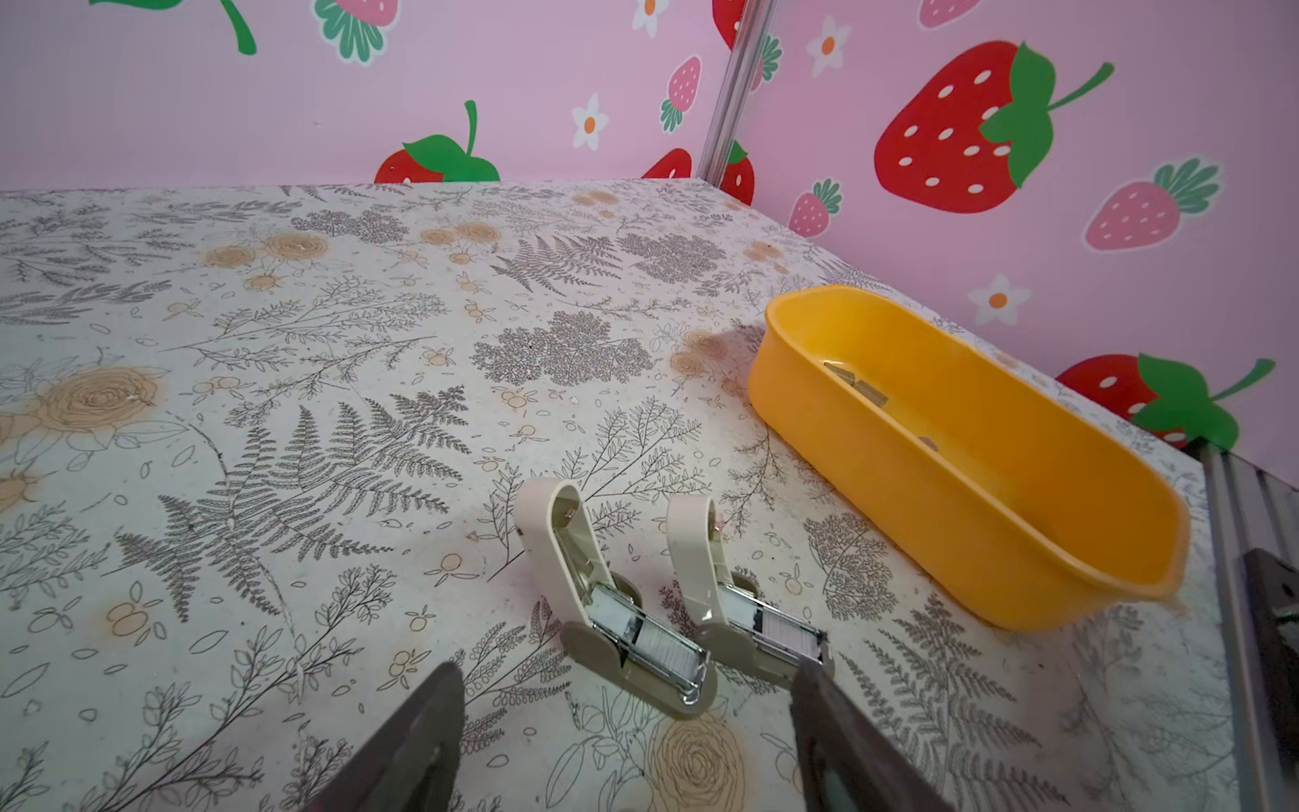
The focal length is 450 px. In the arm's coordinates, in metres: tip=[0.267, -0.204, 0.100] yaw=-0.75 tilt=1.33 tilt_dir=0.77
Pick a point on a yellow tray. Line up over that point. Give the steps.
Yellow tray: at (773, 317)
Where the gripper would land: (573, 807)
Error right in the picture ≈ 0.104 m
Error up in the picture ≈ 0.232 m
Picture right, in the arm's axes = (cos(yaw), sin(yaw)) = (cos(-0.75), sin(-0.75)) = (0.732, -0.682)
Picture up, in the arm's axes = (-sin(yaw), cos(yaw)) = (0.682, 0.732)
Move = error right * picture right + error up * picture up = 0.104 * (0.732, -0.682) + 0.232 * (0.682, 0.732) = (0.234, 0.099) m
New position = tip + move = (0.267, -0.204) + (0.234, 0.099) = (0.501, -0.105) m
Distance to move = sqrt(0.234^2 + 0.099^2) = 0.254 m
Already lined up (within 0.02 m)? 0.254 >= 0.02, so no
